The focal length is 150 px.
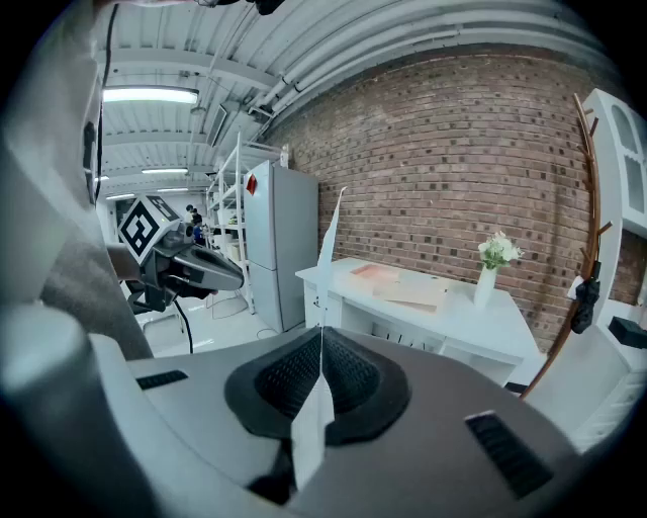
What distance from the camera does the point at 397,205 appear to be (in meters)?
1.020

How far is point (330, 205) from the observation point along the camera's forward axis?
1.459m

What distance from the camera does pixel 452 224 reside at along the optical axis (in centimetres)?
78.7

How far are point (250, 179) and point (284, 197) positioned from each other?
14.30 inches

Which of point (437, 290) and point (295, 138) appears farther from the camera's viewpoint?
point (295, 138)

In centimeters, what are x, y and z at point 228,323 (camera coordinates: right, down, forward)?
(-105.0, 76.6, 144.0)

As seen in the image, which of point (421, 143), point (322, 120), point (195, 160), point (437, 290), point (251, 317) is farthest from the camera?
point (195, 160)

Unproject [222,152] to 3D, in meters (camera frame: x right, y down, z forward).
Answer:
(-2.233, -2.244, 2.630)

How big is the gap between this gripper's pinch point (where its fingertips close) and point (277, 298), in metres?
1.263

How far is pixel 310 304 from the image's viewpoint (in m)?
1.011

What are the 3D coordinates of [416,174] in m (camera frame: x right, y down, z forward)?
(0.630, -0.545, 0.886)

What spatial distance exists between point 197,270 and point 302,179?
1.312m

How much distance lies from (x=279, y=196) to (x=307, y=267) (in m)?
0.712

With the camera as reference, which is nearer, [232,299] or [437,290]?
[437,290]

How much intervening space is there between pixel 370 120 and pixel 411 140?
417 millimetres

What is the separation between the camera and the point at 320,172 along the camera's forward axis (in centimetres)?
147.3

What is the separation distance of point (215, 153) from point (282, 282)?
425.4 cm

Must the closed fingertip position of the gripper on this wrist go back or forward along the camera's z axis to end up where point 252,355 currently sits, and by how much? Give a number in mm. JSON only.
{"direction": "back", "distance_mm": 49}

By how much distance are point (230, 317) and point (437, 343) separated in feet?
6.264

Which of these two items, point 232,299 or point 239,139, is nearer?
point 239,139

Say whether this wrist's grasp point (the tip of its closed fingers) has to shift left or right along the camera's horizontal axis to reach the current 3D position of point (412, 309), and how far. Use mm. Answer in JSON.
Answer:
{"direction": "right", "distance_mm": 365}

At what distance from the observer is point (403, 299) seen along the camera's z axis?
1.992 ft

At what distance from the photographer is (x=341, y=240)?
1430mm

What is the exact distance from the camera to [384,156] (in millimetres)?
1009

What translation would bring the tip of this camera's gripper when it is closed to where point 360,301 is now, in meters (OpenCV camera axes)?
(0.167, 0.160, 0.542)

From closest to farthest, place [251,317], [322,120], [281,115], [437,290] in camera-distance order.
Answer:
[437,290] → [322,120] → [251,317] → [281,115]

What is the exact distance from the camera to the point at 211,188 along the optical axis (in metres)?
2.756
